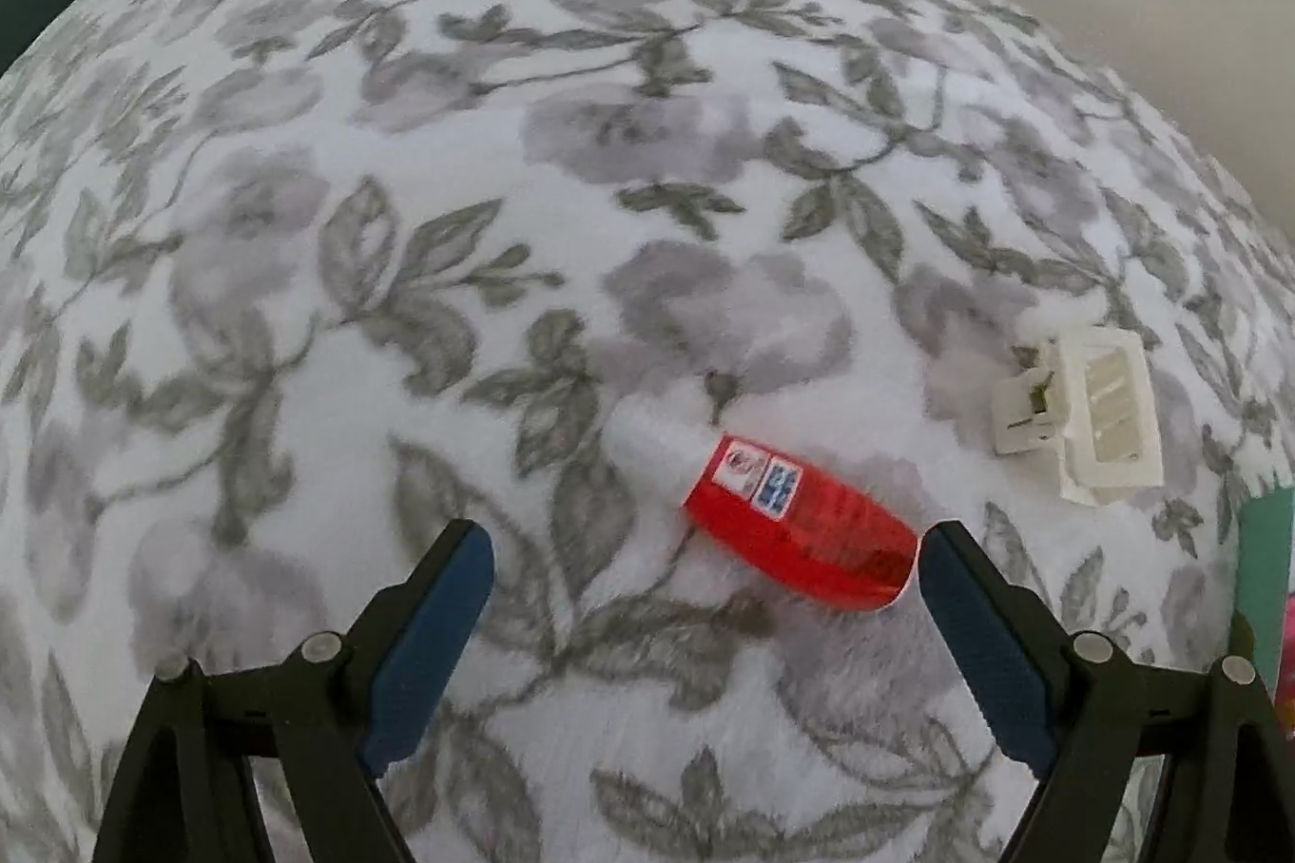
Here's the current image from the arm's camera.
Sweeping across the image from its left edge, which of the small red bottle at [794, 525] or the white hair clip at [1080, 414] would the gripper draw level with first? the small red bottle
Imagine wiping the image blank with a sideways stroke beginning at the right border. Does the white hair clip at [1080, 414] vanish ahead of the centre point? yes
